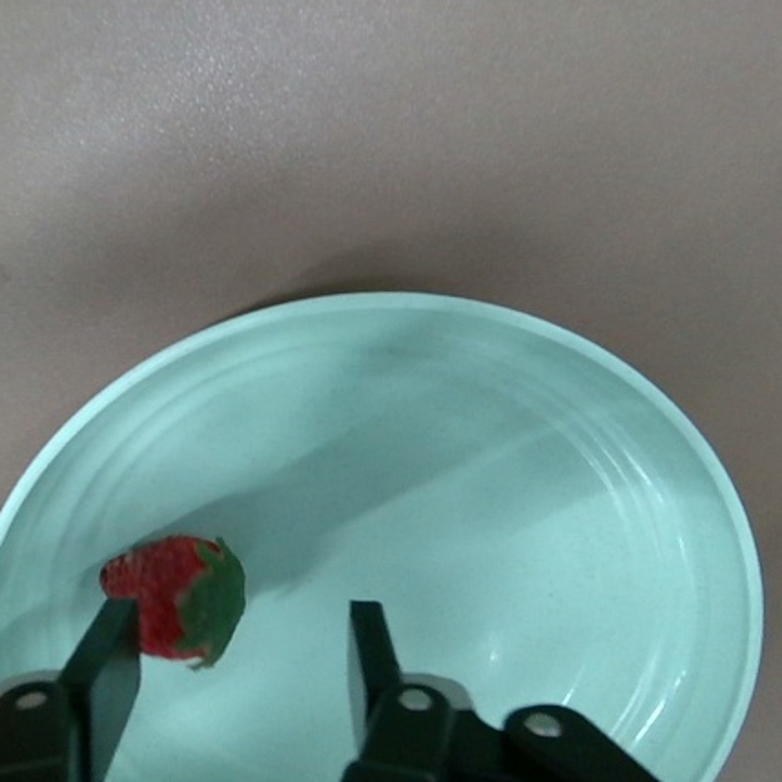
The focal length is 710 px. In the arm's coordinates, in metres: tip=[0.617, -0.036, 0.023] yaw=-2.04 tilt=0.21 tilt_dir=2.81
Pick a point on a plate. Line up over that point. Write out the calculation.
Plate: at (644, 473)
Spot straight below the gripper: (243, 592)
Error right in the picture ≈ 0.102 m
Error up in the picture ≈ 0.029 m
Picture right, in the arm's axes = (cos(yaw), sin(yaw)) = (cos(-2.04), sin(-2.04)) = (-0.452, -0.892)
Picture up, in the arm's axes = (-sin(yaw), cos(yaw)) = (0.892, -0.452)
Move = error right × picture right + error up × picture up = 0.102 × (-0.452, -0.892) + 0.029 × (0.892, -0.452) = (-0.020, -0.104) m
Target = tip + move = (0.617, -0.036) + (-0.020, -0.104) = (0.597, -0.140) m
Length of the move = √((-0.020)² + (-0.104)²) = 0.106 m
Lined up already (within 0.02 m)? 0.106 ≥ 0.02, so no
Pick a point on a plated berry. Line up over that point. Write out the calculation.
Plated berry: at (175, 598)
Spot straight below the gripper: (243, 592)
Error right in the picture ≈ -0.016 m
Error up in the picture ≈ 0.007 m
Picture right, in the arm's axes = (cos(yaw), sin(yaw)) = (cos(-2.04), sin(-2.04)) = (-0.452, -0.892)
Picture up, in the arm's axes = (-sin(yaw), cos(yaw)) = (0.892, -0.452)
Move = error right × picture right + error up × picture up = -0.016 × (-0.452, -0.892) + 0.007 × (0.892, -0.452) = (0.013, 0.011) m
Target = tip + move = (0.617, -0.036) + (0.013, 0.011) = (0.630, -0.025) m
Length of the move = √(0.013² + 0.011²) = 0.017 m
Lined up already (within 0.02 m)? 0.017 < 0.02, so yes
